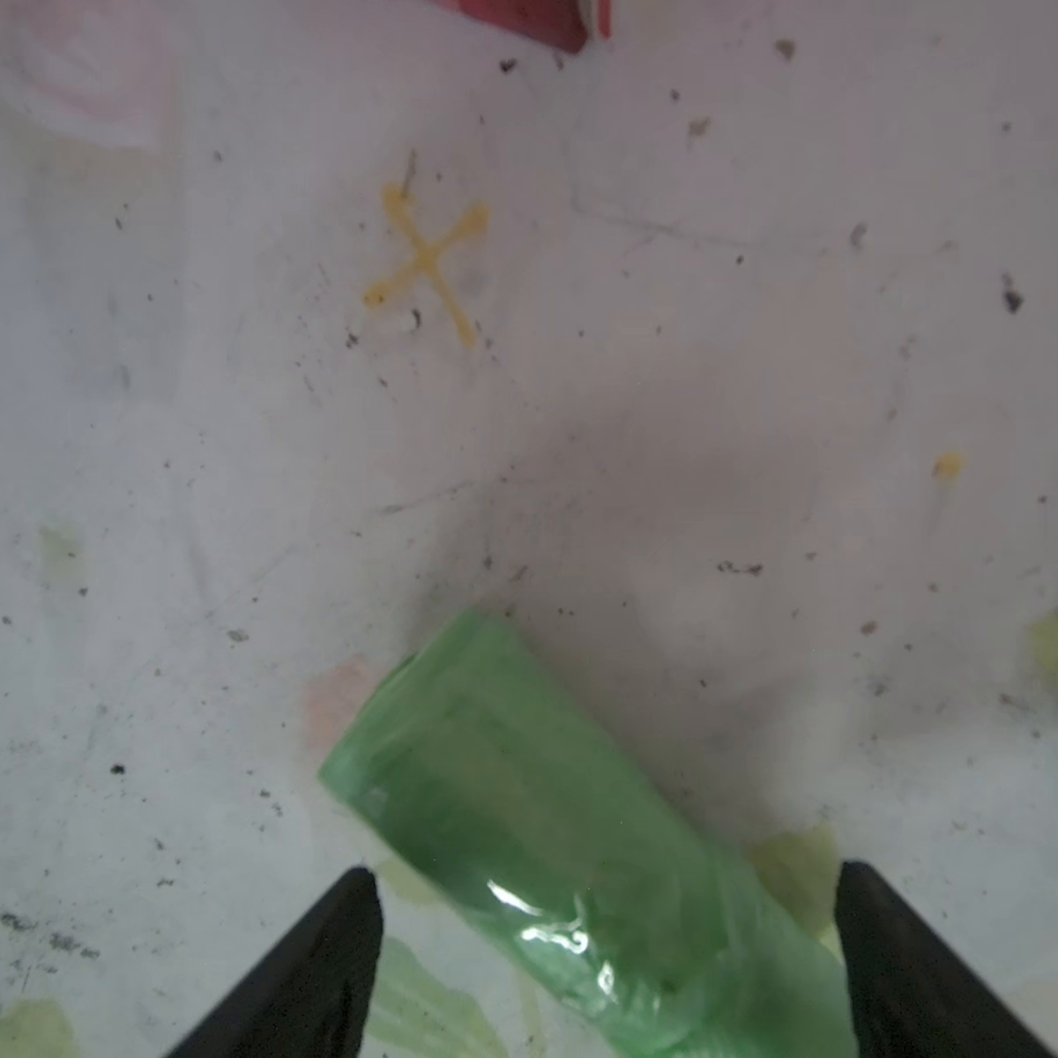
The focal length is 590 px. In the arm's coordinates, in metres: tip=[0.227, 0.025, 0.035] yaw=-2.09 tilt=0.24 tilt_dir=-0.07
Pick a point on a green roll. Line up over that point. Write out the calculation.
Green roll: pixel (562, 843)
Going straight down, the gripper lands at: (609, 890)
Error right in the image ≈ -0.006 m
Error up in the image ≈ 0.011 m
Image right, in the arm's axes = (cos(yaw), sin(yaw)) = (cos(-2.09), sin(-2.09)) = (-0.496, -0.868)
Image up, in the arm's axes = (-sin(yaw), cos(yaw)) = (0.868, -0.496)
Move = error right * image right + error up * image up = -0.006 * (-0.496, -0.868) + 0.011 * (0.868, -0.496) = (0.013, 0.000) m
Target = tip + move = (0.227, 0.025) + (0.013, 0.000) = (0.240, 0.025) m
Distance to move = sqrt(0.013^2 + 0.000^2) = 0.013 m
Lined up already (within 0.02 m)? 0.013 < 0.02, so yes
